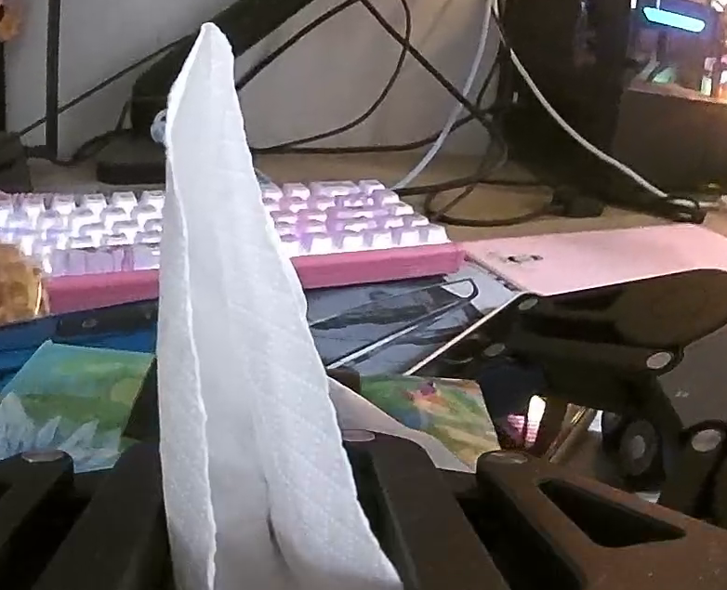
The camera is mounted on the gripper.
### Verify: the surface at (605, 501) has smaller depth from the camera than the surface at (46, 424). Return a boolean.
True

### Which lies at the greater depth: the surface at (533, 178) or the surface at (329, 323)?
The surface at (533, 178)

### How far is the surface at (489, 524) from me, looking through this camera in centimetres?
~9.1 centimeters

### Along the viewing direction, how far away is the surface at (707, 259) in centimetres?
~51.7 centimeters

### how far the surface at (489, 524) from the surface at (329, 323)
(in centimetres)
~26.2 centimeters

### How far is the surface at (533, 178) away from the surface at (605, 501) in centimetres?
~61.5 centimeters

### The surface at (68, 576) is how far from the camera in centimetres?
~6.2 centimeters

